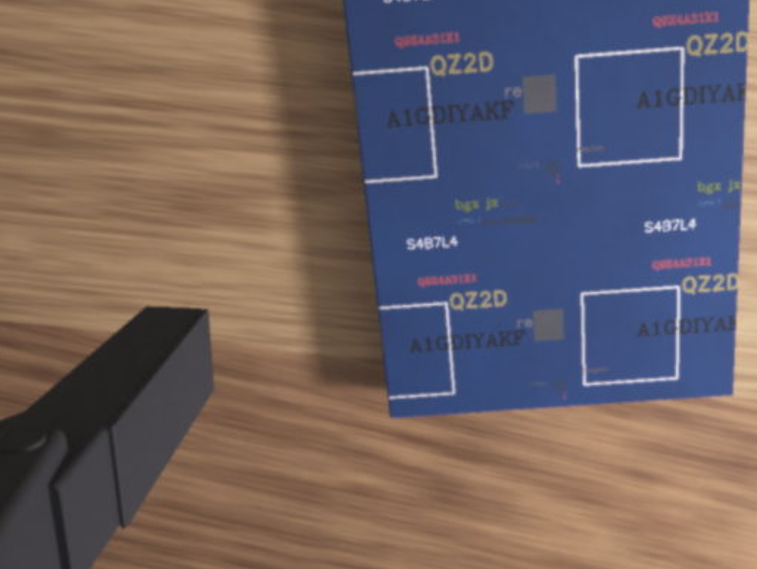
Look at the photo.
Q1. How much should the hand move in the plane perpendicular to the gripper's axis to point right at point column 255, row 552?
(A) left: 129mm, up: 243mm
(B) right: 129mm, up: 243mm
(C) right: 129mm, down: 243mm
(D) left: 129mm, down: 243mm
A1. (D)

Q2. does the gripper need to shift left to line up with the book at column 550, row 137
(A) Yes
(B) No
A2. (B)

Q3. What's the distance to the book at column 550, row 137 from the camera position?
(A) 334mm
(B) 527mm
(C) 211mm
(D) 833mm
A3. (A)

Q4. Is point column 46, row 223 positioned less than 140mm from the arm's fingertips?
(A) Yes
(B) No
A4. (B)

